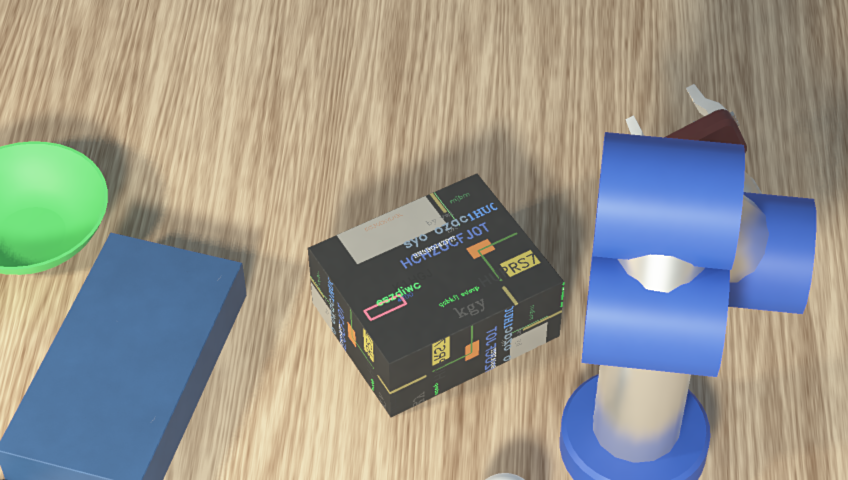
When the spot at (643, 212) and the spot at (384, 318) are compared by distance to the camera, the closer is the spot at (643, 212).
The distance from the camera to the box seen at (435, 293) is 154 cm.
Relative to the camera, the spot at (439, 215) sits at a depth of 159 cm.
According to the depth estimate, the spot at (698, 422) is 151 cm from the camera.
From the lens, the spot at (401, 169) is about 174 cm away.
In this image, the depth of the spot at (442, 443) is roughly 153 cm.
